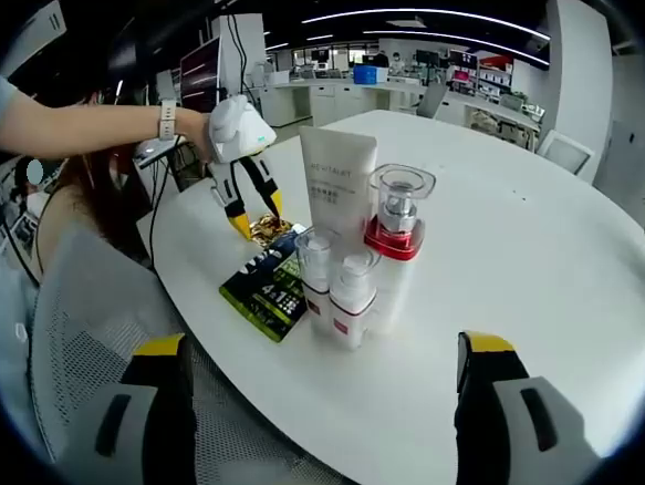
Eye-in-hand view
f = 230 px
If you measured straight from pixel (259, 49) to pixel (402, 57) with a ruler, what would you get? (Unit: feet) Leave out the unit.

10.5

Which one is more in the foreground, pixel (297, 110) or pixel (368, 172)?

pixel (368, 172)

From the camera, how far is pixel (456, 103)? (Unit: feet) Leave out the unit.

5.2

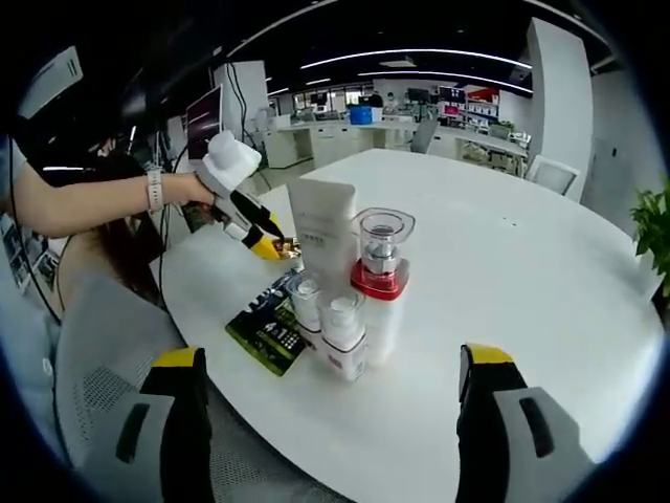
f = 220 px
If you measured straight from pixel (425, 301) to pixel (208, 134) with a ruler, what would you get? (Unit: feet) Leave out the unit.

2.2

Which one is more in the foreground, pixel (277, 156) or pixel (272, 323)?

pixel (272, 323)

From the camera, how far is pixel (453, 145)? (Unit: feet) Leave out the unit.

5.7

